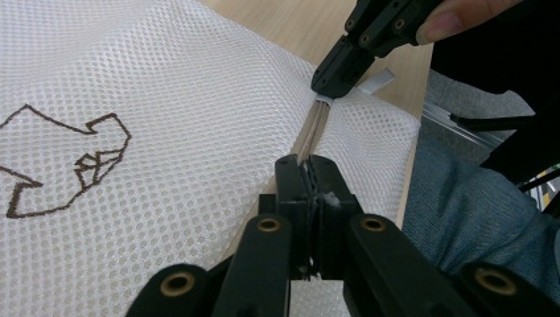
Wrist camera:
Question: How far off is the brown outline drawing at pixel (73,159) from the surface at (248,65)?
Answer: ~12.2 cm

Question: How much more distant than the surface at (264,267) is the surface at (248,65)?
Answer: ~14.7 cm

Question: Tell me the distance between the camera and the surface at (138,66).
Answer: ~18.0 cm

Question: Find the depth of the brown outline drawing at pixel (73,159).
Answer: ~14.5 cm

